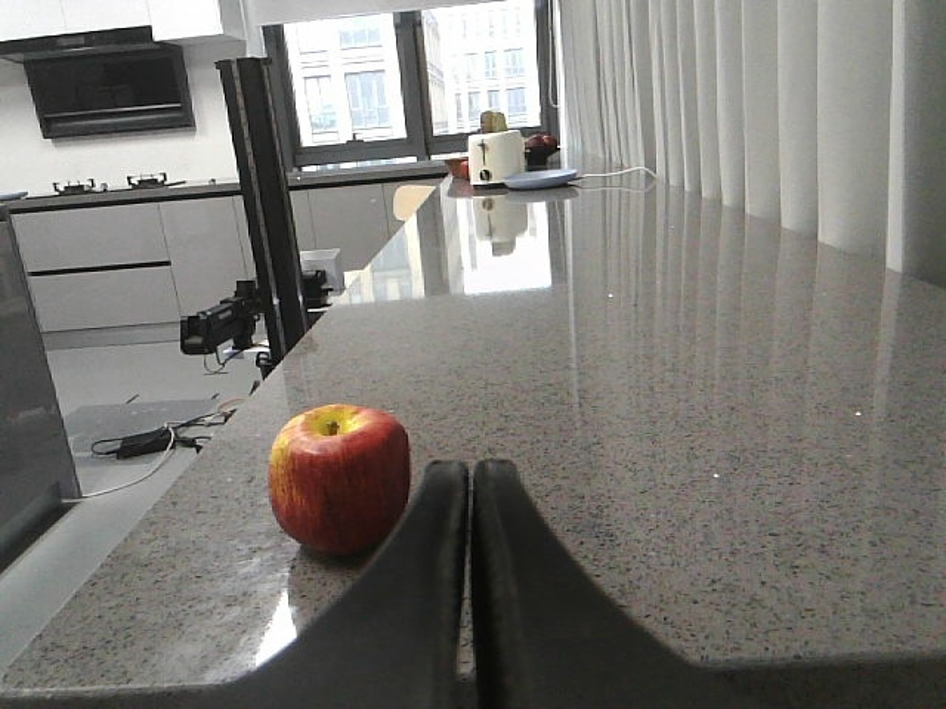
nearer of the plate and the countertop:
The countertop.
camera proximity the apple vs the toaster:
The apple.
